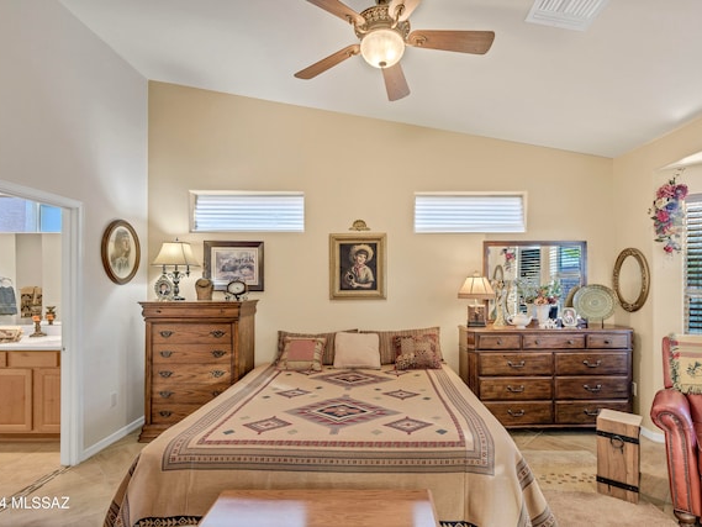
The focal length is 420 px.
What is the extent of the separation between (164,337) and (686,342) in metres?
4.06

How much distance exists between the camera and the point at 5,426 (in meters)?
3.67

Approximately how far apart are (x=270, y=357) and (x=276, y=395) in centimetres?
141

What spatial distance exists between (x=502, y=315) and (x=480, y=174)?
1.47m

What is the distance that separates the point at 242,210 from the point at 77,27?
6.49 ft

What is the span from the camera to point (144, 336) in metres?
4.03

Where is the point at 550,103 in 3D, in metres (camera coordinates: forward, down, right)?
(3.42, -1.31, 1.64)

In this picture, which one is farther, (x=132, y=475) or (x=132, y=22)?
(x=132, y=22)

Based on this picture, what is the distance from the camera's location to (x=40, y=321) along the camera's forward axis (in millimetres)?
4072

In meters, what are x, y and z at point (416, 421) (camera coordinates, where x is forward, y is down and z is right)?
(2.39, 0.90, 0.37)

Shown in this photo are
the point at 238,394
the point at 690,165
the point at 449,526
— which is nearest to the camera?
the point at 449,526

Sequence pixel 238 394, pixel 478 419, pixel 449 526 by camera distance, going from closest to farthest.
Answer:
1. pixel 449 526
2. pixel 478 419
3. pixel 238 394

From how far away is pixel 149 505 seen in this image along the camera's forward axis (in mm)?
2001

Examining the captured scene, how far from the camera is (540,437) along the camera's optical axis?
3.75m

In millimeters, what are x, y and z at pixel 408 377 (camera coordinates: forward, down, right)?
(3500, 947, 485)

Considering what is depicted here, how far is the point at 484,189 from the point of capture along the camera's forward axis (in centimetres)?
436

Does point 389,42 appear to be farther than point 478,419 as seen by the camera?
No

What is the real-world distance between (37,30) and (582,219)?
4.96 m

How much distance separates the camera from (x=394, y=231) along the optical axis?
435 cm

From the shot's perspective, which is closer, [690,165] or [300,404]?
[300,404]

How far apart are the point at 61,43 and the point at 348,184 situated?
2.60 metres

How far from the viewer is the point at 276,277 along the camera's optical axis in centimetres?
436

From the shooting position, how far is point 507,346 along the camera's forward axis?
3801 mm
